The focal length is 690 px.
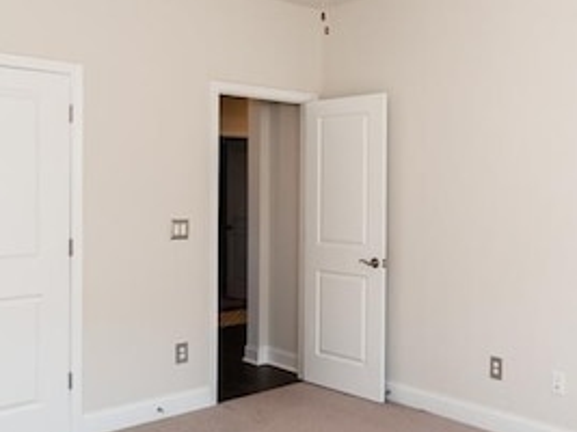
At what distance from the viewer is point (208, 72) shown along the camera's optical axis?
14.9 ft

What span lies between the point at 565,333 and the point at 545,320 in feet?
0.43

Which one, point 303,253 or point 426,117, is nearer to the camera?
point 426,117

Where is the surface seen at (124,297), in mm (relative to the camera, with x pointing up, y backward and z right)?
(-474, -4262, -945)

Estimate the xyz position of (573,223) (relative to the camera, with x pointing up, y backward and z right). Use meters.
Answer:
(-0.04, -3.52, 1.52)

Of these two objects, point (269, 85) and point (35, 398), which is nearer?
point (35, 398)

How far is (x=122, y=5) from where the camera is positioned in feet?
13.8

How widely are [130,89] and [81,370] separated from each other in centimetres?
164

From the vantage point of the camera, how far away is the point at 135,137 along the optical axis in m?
4.27

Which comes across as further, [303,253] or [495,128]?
[303,253]

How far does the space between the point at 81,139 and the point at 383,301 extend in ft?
6.84

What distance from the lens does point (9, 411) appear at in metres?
3.91

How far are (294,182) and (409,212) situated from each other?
1302mm

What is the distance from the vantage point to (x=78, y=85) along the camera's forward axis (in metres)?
4.05

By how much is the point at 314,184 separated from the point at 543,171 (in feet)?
5.84

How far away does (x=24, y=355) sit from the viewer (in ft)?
13.0

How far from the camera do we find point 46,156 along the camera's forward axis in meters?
3.96

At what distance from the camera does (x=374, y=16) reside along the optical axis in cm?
466

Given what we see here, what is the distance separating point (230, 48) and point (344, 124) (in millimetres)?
907

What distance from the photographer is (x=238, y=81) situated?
15.4ft

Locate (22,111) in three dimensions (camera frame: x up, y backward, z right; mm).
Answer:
(560, -3883, -1386)
